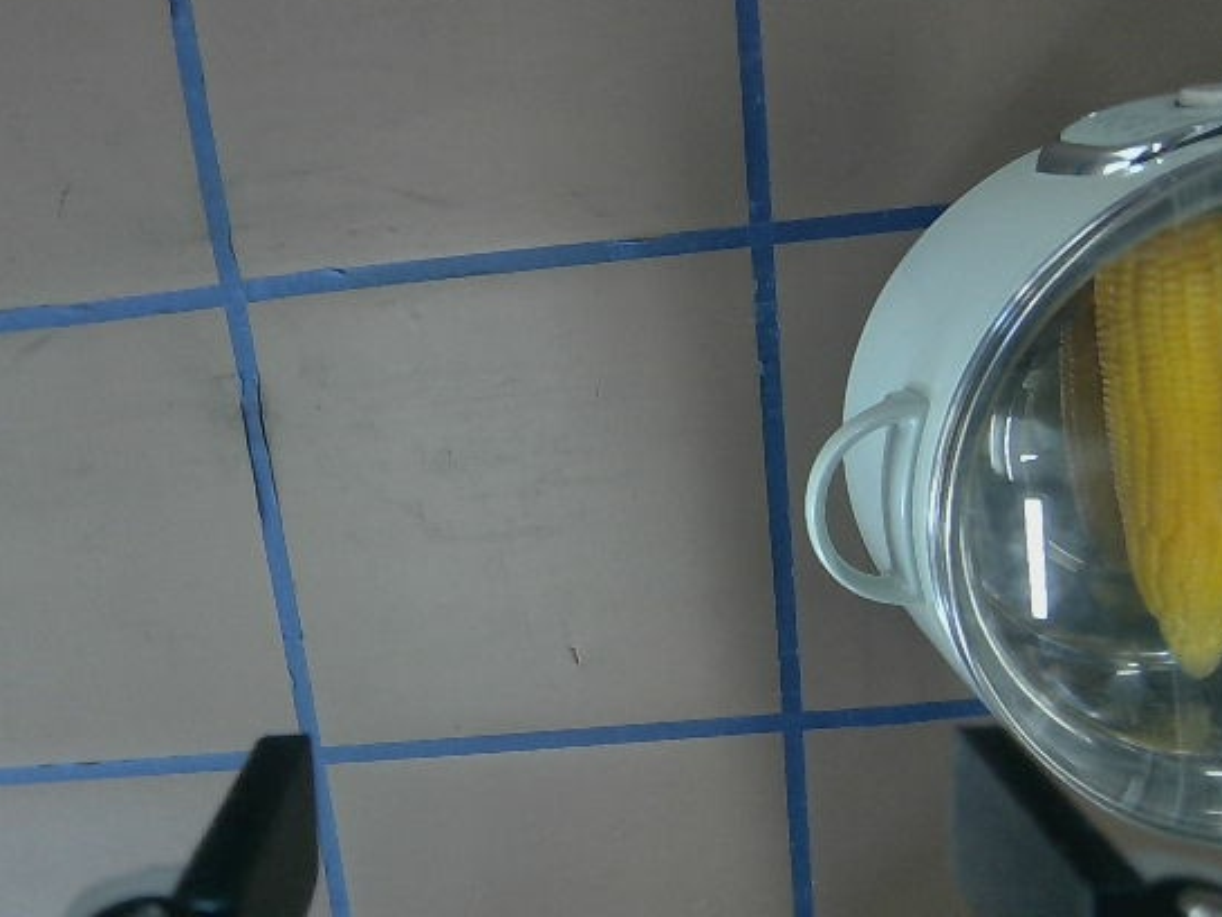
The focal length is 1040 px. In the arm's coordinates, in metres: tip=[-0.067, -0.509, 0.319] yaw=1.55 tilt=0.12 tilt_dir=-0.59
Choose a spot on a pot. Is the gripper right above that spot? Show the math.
Pot: at (918, 335)
Spot straight below the gripper: (615, 362)
Error right in the image ≈ 0.108 m
Error up in the image ≈ 0.026 m
Image right, in the arm's axes = (cos(yaw), sin(yaw)) = (cos(1.55), sin(1.55)) = (0.021, 1.000)
Image up, in the arm's axes = (-sin(yaw), cos(yaw)) = (-1.000, 0.021)
Move = error right × image right + error up × image up = 0.108 × (0.021, 1.000) + 0.026 × (-1.000, 0.021) = (-0.024, 0.109) m
Target = tip + move = (-0.067, -0.509) + (-0.024, 0.109) = (-0.091, -0.400) m
Length of the move = √((-0.024)² + 0.109²) = 0.112 m
Lined up (within 0.02 m)? 0.112 ≥ 0.02, so no
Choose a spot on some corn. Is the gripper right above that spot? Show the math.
Corn: at (1180, 422)
Spot straight below the gripper: (615, 362)
Error right in the image ≈ 0.202 m
Error up in the image ≈ -0.005 m
Image right, in the arm's axes = (cos(yaw), sin(yaw)) = (cos(1.55), sin(1.55)) = (0.021, 1.000)
Image up, in the arm's axes = (-sin(yaw), cos(yaw)) = (-1.000, 0.021)
Move = error right × image right + error up × image up = 0.202 × (0.021, 1.000) + (-0.005) × (-1.000, 0.021) = (0.009, 0.202) m
Target = tip + move = (-0.067, -0.509) + (0.009, 0.202) = (-0.058, -0.307) m
Length of the move = √(0.009² + 0.202²) = 0.202 m
Lined up (within 0.02 m)? 0.202 ≥ 0.02, so no
